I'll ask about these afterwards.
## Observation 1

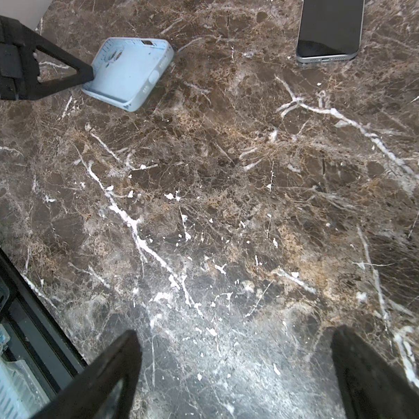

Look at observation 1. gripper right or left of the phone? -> left
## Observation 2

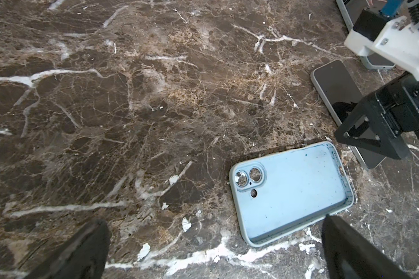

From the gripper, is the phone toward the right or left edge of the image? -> right
